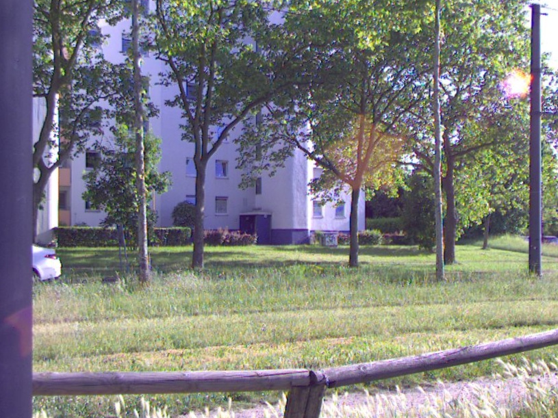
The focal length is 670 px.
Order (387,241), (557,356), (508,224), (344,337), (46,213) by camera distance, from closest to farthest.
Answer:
(557,356) < (344,337) < (46,213) < (387,241) < (508,224)

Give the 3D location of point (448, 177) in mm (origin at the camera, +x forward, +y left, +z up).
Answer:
(36816, -9052, 1581)

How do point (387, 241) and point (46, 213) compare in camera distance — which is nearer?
point (46, 213)

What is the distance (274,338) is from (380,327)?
186cm

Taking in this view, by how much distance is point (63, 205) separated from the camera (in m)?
45.0

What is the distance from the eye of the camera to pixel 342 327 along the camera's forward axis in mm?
9481

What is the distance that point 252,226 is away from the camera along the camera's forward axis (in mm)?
52129

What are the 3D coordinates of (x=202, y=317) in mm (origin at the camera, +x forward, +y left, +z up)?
(10598, 1224, -1659)

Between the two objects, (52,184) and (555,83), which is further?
(52,184)

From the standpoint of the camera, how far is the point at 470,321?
1029cm

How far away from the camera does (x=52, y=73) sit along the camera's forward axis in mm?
20890

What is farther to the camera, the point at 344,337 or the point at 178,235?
the point at 178,235

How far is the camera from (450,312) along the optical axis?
36.4 feet

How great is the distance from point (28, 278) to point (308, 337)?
7.86 metres

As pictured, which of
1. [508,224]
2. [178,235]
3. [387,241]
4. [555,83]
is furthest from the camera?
[508,224]

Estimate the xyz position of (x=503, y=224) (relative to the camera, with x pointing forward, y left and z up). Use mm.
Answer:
(68238, -22171, -1518)

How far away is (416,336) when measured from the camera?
8.75 meters

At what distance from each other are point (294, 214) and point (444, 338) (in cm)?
4367

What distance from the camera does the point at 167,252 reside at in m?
33.0

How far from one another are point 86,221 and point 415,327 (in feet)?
113

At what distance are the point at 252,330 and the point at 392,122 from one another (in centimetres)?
2886

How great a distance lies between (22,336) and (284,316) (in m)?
3.63

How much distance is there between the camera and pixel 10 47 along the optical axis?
1903 mm
